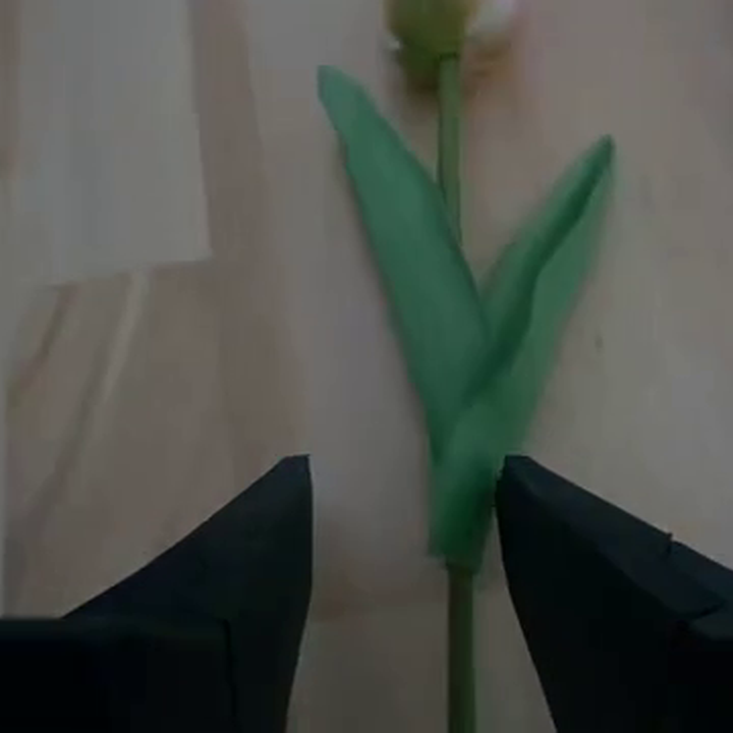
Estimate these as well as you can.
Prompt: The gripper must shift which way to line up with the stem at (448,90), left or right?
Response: right

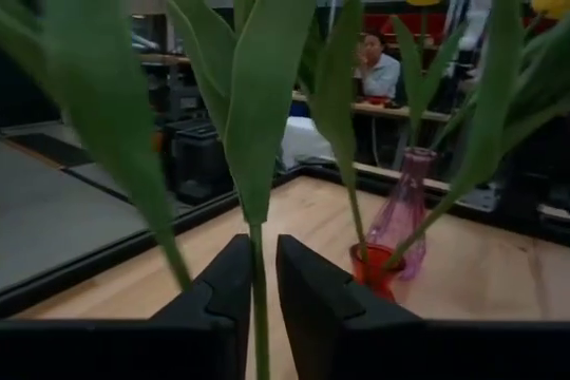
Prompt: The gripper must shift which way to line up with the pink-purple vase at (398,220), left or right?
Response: right

